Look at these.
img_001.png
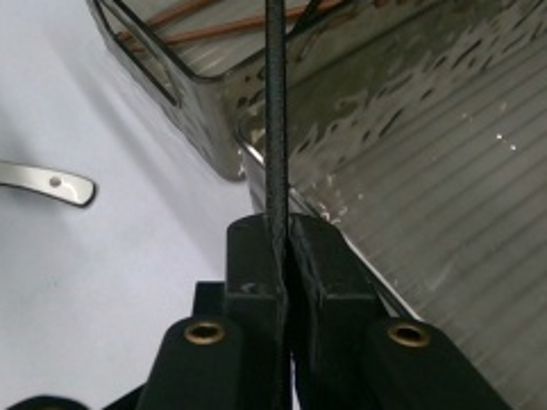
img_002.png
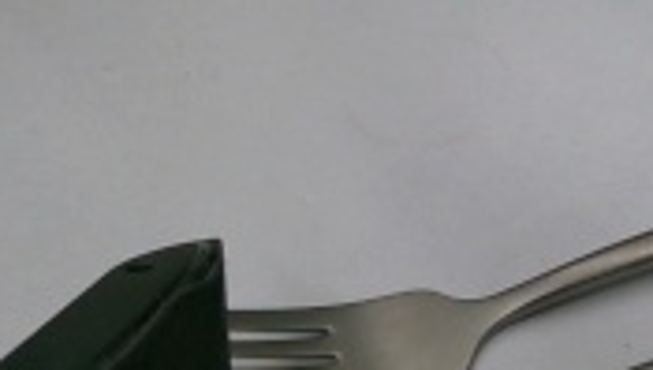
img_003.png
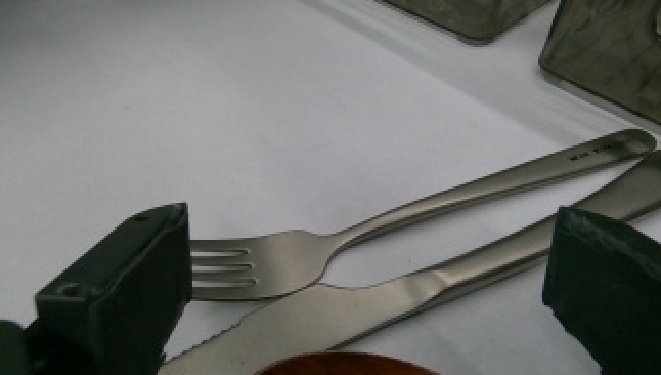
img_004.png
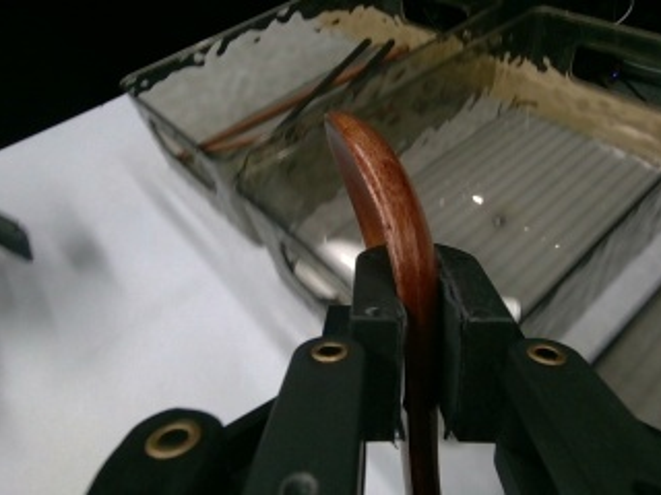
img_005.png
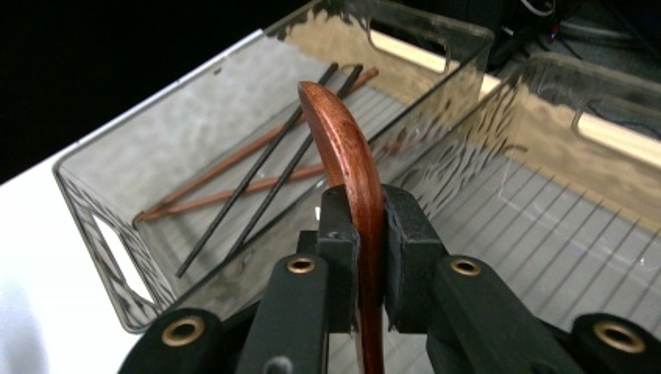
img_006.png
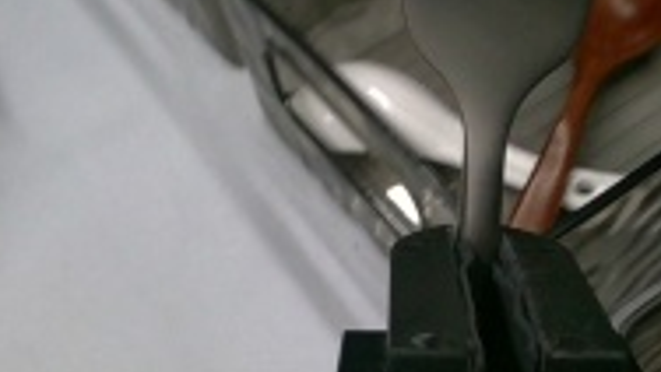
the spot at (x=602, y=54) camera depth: 27 cm.
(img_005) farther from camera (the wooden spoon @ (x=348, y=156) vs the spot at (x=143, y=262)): The spot at (x=143, y=262).
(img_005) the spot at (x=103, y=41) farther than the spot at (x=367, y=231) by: 30 cm.
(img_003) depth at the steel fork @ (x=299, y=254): 14 cm.
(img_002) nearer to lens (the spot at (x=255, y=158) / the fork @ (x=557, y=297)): The fork @ (x=557, y=297).
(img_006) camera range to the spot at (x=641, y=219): 18 cm.
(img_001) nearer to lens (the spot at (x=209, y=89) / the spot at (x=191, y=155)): The spot at (x=209, y=89).
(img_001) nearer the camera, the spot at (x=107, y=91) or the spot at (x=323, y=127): The spot at (x=323, y=127).
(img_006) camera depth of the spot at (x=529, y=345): 8 cm.
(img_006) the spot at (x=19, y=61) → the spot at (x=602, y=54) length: 25 cm.
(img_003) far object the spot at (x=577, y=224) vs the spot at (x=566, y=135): The spot at (x=566, y=135).
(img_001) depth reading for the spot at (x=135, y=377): 21 cm.
